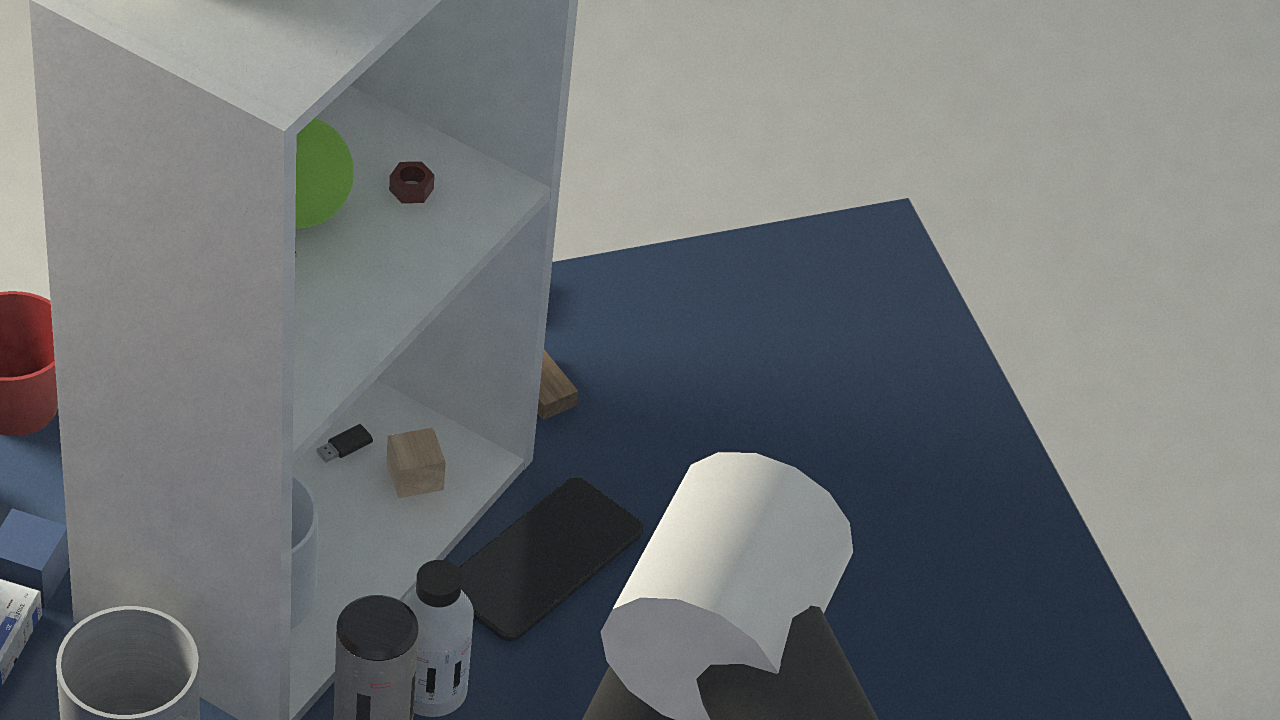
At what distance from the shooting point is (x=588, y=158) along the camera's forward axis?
136.00 inches

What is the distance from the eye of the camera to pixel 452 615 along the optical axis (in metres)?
2.07

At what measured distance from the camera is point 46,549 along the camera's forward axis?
214.9cm

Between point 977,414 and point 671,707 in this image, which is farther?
point 977,414

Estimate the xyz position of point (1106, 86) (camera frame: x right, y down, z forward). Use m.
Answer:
(0.541, -0.317, 3.613)

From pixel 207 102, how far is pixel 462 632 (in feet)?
1.65

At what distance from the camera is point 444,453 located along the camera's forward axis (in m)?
2.28

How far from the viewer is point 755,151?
3.49 metres

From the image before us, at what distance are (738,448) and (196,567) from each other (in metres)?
0.47

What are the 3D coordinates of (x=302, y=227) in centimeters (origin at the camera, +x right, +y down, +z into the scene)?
(-21.8, -8.6, 201.3)

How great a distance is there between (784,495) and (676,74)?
78.00 inches

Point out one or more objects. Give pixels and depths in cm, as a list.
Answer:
- block (33, 553): 214.6 cm
- nut (415, 175): 206.7 cm

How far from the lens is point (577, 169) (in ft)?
11.29

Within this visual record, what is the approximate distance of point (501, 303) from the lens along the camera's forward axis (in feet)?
7.17

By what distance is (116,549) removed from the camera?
2068 mm

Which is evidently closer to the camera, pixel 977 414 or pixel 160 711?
pixel 160 711

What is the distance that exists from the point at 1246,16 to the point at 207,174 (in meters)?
2.21

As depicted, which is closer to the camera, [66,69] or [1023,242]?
[66,69]
